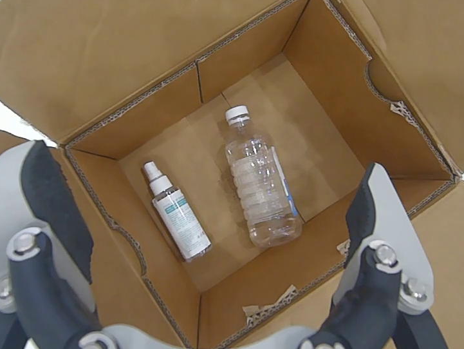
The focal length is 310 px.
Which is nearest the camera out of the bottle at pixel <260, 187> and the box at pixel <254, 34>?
The closer one is the box.
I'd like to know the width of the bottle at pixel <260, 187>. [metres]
Looks like 0.065 m.
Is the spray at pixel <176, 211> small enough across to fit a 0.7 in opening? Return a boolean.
False
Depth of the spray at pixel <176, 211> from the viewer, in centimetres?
The depth is 39.0 cm.
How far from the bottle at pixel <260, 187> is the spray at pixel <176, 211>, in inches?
Around 4.4 in, point to point.
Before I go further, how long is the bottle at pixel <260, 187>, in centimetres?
18.2 cm or so.
